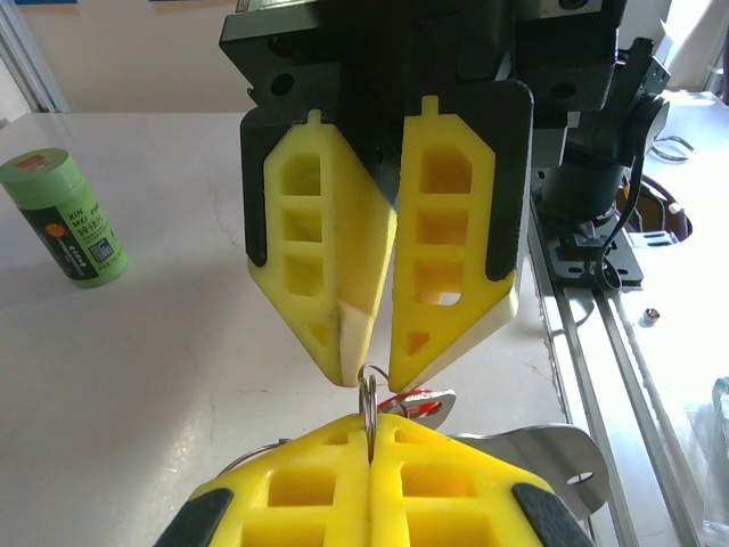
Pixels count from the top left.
The z-distance from the camera to the surface at [360, 67] is 112 mm.
Between the surface at [47, 204] and the surface at [336, 189], the nearer to the camera turns out to be the surface at [336, 189].
The distance from the camera to the surface at [460, 392] is 291 mm.
Comparing the surface at [316, 380] with the surface at [62, 295], the object at greater depth is the surface at [62, 295].
The camera's distance to the surface at [254, 414] comes out to 288 mm.
